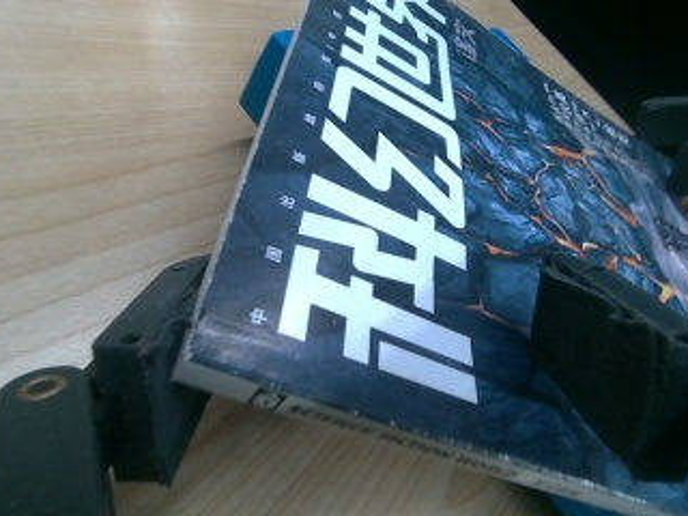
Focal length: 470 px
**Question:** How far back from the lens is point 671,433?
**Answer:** approx. 6.9 cm

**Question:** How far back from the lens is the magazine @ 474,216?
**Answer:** approx. 10.9 cm

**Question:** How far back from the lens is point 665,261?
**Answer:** approx. 17.3 cm

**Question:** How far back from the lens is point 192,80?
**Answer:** approx. 17.1 cm

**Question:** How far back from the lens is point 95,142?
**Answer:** approx. 13.6 cm

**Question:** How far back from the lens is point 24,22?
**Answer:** approx. 14.5 cm

